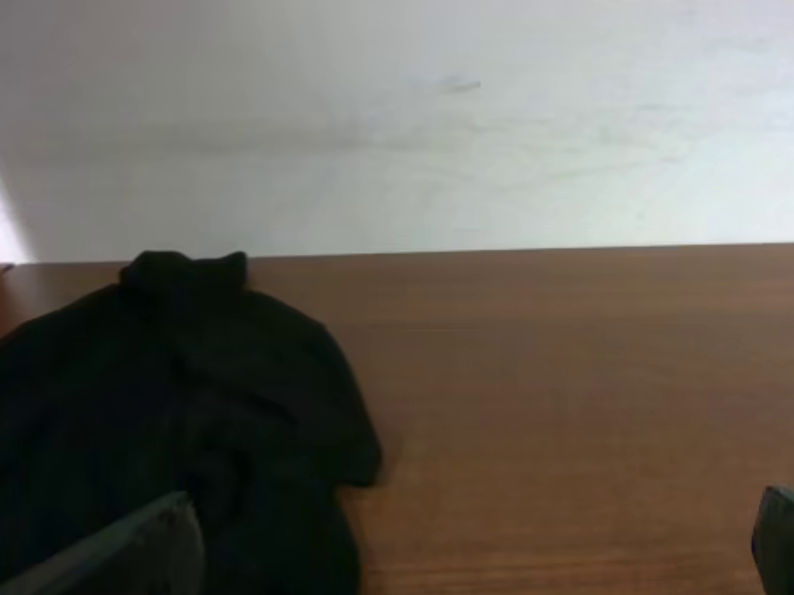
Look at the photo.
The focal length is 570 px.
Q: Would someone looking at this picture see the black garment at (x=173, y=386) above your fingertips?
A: yes
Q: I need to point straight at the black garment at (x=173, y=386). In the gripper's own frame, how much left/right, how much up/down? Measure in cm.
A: 21.0 cm left and 14.0 cm down
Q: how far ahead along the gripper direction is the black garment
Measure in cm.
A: 25.6 cm
